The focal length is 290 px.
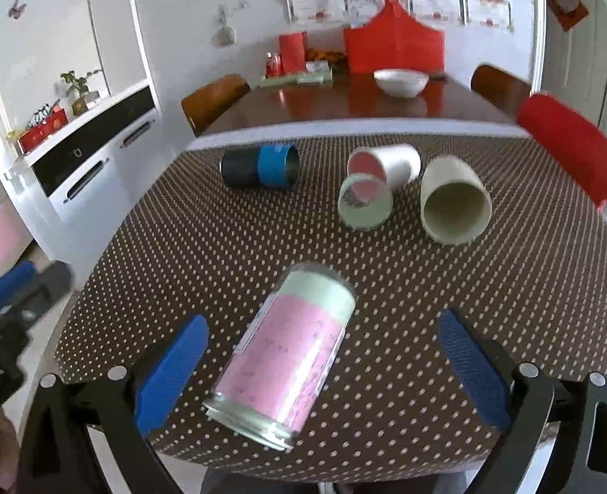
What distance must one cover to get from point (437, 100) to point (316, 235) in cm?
66.4

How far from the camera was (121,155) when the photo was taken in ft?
3.884

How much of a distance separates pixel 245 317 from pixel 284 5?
139.6 centimetres

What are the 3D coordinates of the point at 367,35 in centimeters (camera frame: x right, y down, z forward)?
(24.7, -85.2, 90.3)

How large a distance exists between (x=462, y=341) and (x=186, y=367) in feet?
0.336

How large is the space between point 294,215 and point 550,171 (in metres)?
0.496

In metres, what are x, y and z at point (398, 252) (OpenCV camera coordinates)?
(0.108, 0.007, 0.315)

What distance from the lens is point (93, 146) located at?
0.986 meters

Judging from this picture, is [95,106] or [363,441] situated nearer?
[363,441]

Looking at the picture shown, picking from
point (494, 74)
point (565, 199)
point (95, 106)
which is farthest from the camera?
point (95, 106)

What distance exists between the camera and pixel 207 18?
3.433 feet

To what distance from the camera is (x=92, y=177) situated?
3.279 ft

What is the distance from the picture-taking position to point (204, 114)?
0.881m

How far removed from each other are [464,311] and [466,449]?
13.7 cm

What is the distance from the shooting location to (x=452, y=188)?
325 millimetres

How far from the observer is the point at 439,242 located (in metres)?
0.316

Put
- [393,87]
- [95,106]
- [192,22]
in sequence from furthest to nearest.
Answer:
[192,22], [95,106], [393,87]

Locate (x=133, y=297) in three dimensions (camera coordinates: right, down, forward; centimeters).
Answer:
(-22.1, 6.7, 32.0)

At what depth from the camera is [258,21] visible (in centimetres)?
105.8

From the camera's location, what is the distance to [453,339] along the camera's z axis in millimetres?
95

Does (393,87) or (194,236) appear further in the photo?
(393,87)

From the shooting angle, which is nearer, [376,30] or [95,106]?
[376,30]

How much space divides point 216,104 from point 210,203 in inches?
27.62
